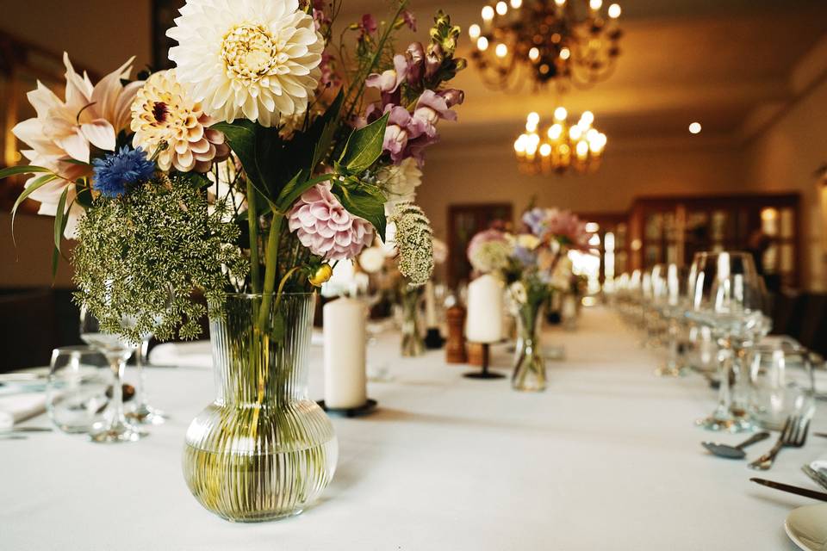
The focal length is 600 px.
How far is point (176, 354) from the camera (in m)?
1.76
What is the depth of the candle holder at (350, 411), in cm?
115.8
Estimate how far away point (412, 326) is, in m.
2.05
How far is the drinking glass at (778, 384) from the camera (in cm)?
120.5
